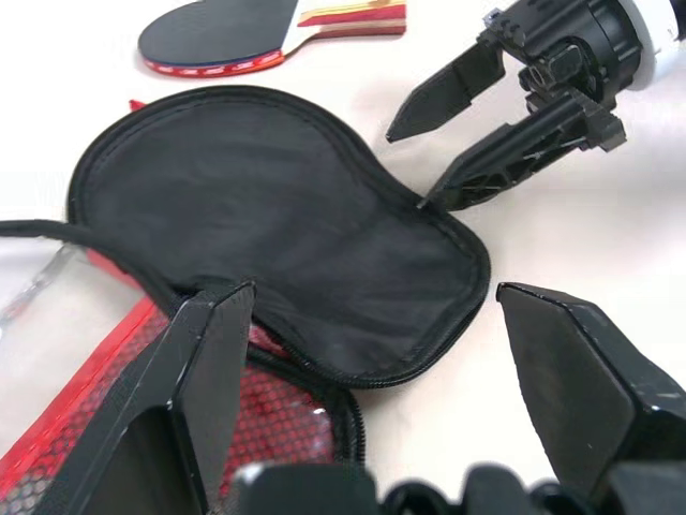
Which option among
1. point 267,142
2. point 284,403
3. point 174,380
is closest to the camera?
point 174,380

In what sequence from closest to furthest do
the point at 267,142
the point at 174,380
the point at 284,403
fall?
the point at 174,380
the point at 284,403
the point at 267,142

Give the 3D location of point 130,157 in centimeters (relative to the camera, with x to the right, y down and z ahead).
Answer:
(-12.8, -6.2, 24.9)

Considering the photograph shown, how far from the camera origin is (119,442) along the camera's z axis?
0.054 m

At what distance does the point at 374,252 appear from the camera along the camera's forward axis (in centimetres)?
21.7

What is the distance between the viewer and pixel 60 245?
0.757 feet

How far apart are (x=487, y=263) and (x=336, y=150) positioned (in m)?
0.113

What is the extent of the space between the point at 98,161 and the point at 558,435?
26.4 centimetres

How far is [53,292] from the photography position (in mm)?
214

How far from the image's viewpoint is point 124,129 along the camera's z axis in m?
0.260

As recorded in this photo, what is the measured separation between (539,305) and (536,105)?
152mm

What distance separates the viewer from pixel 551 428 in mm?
78

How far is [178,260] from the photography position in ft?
0.695

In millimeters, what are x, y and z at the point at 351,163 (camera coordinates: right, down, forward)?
(4, -58, 250)

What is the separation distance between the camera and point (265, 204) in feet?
0.774

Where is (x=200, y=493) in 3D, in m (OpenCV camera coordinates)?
(-0.023, 0.037, 0.066)

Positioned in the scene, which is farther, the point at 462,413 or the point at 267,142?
the point at 267,142

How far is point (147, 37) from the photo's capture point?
367 mm

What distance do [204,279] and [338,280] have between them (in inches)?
2.54

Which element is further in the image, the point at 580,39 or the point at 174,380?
the point at 580,39

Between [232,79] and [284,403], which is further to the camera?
[232,79]

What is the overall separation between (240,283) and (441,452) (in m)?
0.118

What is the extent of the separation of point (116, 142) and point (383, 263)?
180 millimetres
